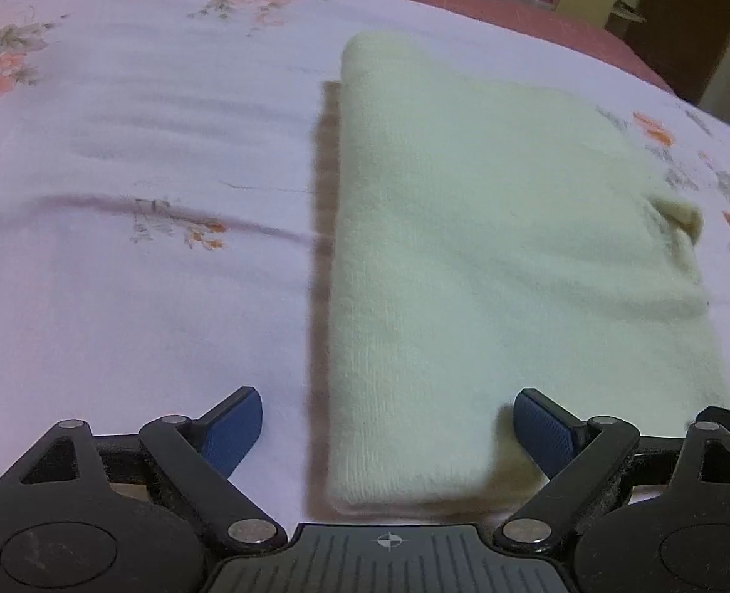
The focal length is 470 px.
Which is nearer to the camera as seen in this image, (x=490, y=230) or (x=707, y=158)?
(x=490, y=230)

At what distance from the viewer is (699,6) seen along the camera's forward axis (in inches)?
84.80

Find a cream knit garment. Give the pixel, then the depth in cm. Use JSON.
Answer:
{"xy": [490, 251], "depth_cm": 17.3}

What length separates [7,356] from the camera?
142 millimetres

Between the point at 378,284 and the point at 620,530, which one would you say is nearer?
the point at 620,530

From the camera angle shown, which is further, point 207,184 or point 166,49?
point 166,49

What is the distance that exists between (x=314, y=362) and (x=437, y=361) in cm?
4.7

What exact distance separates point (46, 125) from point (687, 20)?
11.939ft

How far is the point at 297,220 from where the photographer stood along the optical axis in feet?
0.694

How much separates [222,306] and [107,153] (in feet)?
0.408

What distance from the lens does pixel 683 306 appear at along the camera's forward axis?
181 millimetres

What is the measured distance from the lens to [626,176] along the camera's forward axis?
0.723 ft

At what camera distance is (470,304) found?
160 mm

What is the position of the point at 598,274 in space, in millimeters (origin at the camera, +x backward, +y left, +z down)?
(-179, -97, -9)

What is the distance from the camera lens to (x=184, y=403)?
0.489ft

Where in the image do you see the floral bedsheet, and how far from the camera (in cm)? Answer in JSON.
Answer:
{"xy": [77, 226], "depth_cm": 18.6}

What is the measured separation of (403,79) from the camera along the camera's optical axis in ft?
0.768

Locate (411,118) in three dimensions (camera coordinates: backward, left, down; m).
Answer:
(-0.209, -0.021, -0.083)

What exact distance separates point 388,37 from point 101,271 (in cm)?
22.3
